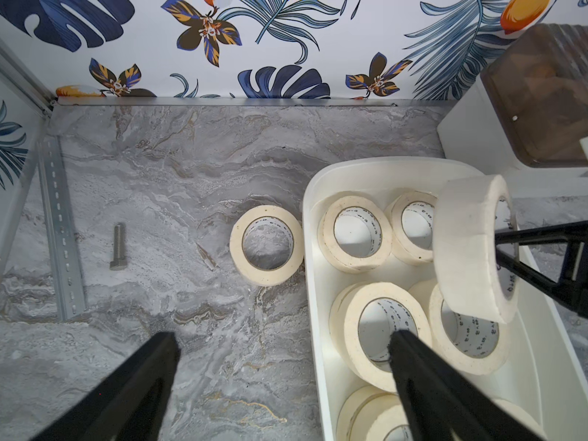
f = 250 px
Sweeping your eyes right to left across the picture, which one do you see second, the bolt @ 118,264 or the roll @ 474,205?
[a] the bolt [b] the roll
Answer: a
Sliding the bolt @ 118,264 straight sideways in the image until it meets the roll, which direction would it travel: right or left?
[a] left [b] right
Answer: b
